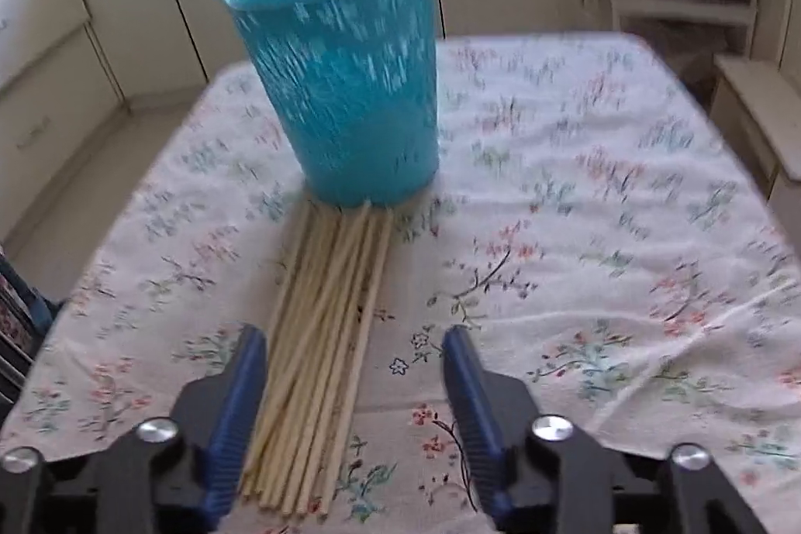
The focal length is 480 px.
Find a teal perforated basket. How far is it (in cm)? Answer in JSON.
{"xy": [336, 24], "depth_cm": 23.0}
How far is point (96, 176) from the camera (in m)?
1.307
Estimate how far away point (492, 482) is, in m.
0.070
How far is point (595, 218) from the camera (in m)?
0.283
